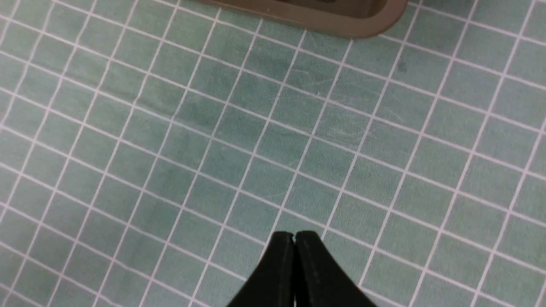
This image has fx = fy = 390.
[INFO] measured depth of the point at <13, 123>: 436 mm
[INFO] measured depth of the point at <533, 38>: 371 mm
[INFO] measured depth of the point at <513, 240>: 349 mm
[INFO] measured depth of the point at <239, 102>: 410 mm
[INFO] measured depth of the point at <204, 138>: 408 mm
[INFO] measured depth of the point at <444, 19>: 391 mm
